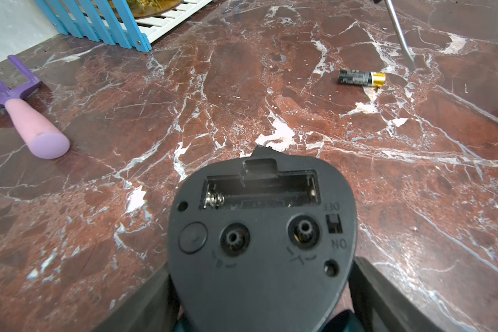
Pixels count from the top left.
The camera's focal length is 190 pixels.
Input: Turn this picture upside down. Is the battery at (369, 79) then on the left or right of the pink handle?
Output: Left.
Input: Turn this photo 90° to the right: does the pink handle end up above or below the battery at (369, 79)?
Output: Above.
